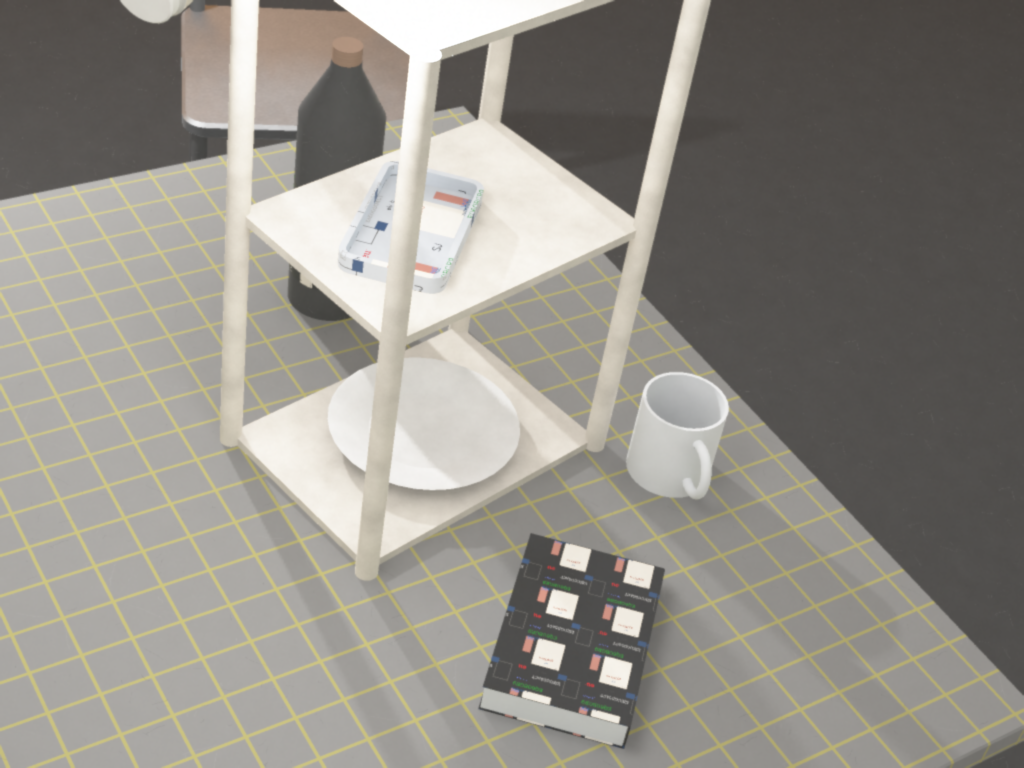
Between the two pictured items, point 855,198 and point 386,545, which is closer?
point 386,545

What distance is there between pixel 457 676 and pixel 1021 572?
5.949ft

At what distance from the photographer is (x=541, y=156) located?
1.560 metres

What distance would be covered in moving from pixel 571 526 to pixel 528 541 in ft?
0.257

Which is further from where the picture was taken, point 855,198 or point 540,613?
point 855,198

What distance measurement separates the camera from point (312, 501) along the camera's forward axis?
155.3 cm

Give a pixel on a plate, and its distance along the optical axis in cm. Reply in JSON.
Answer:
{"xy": [432, 425], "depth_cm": 164.7}

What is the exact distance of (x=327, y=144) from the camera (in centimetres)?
162.1

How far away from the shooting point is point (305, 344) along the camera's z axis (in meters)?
1.734

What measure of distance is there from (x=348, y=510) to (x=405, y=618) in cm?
13.2

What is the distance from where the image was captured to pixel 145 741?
134.0 cm

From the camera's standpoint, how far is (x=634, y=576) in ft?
4.945

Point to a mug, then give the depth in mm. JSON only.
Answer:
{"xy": [671, 447], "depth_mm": 1593}

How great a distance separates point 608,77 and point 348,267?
2791 millimetres

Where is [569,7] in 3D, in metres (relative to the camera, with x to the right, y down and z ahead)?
(0.043, -0.282, 1.236)

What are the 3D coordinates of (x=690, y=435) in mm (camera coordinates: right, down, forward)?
(171, 49, 1580)

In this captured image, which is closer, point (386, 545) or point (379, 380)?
point (379, 380)

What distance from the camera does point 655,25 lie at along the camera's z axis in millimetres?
4300

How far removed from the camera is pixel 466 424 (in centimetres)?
165.5
